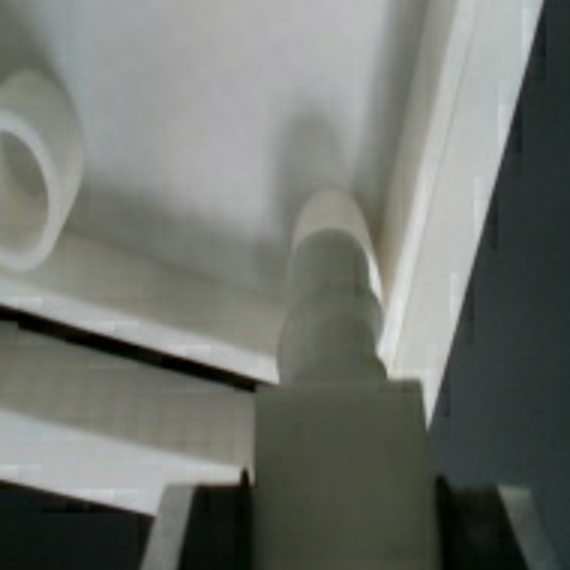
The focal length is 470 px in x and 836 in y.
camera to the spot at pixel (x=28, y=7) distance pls Roughly 167 millimetres from the viewpoint.
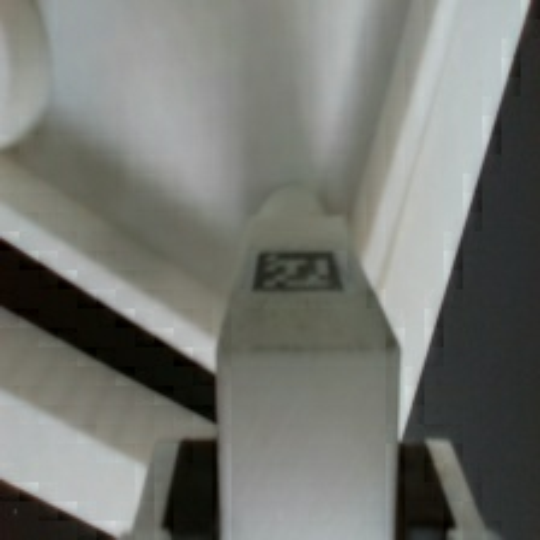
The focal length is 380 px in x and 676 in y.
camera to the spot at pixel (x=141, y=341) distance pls Roughly 158 millimetres from the viewpoint.
